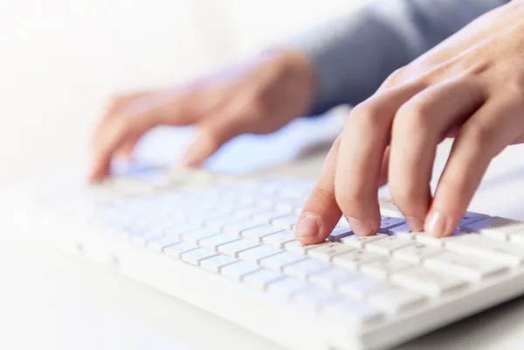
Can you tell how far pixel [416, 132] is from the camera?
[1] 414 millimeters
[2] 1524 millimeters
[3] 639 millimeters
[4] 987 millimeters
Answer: [1]
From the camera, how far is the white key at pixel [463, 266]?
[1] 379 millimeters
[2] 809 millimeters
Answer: [1]
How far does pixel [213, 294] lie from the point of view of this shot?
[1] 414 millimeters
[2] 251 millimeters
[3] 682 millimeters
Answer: [1]
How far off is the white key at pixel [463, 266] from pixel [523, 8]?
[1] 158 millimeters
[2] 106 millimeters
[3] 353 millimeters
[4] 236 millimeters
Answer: [1]
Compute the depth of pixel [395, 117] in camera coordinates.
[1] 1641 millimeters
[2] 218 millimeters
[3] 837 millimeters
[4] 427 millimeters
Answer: [4]
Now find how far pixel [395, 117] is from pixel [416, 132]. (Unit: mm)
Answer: 16 millimeters
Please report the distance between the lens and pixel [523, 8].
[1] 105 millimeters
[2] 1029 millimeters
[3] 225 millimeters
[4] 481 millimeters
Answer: [4]
